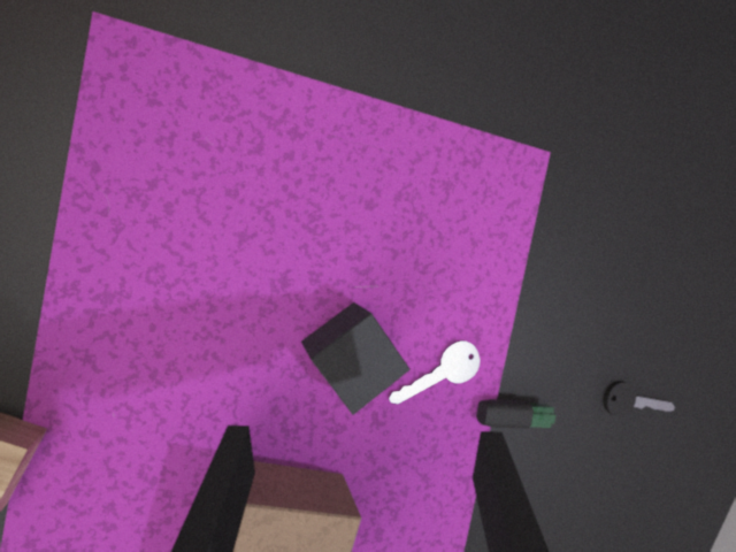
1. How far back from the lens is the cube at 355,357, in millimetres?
I'd estimate 198 mm.
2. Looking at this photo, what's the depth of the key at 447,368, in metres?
The key at 447,368 sits about 0.244 m away.
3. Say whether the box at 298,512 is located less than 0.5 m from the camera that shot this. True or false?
true
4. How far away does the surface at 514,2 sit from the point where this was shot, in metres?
I'd estimate 0.241 m.
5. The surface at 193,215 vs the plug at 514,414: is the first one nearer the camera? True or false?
true
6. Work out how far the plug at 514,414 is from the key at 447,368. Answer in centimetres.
Roughly 4.6 cm.
